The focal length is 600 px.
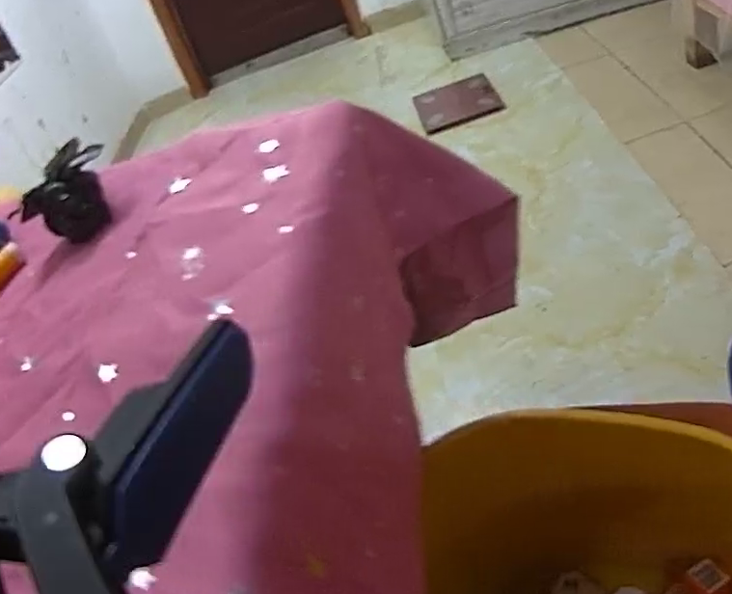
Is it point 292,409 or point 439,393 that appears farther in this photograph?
point 439,393

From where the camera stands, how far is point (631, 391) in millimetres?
956

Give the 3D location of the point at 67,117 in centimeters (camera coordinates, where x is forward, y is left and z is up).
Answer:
(207.6, 122.0, 62.7)

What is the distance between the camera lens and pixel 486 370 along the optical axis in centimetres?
111.4

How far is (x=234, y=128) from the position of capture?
0.373m

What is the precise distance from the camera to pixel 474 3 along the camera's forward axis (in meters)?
1.883

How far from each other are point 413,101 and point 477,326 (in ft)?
3.280

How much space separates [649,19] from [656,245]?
44.55 inches

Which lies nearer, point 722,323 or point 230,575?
point 230,575

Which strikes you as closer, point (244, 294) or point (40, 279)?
point (244, 294)

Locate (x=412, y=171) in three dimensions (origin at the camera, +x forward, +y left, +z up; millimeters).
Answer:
(382, -30, 82)

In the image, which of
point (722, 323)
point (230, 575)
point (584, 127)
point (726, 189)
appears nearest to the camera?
point (230, 575)

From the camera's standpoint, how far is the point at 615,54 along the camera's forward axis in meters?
1.677

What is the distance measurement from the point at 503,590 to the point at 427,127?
1557 mm

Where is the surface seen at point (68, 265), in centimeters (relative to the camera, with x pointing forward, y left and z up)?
(34.0, 18.7, 1.0)

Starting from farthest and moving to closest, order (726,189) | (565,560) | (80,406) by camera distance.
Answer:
(726,189), (565,560), (80,406)

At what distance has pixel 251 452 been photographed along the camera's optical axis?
0.658 ft

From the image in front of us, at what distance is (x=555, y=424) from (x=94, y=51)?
270.4cm

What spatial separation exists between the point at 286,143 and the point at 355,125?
42 mm

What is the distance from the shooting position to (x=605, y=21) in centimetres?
185.4

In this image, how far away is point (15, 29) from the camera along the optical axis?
5.816 feet

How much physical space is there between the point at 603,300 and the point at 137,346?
1.014m

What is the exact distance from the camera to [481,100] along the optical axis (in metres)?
1.755
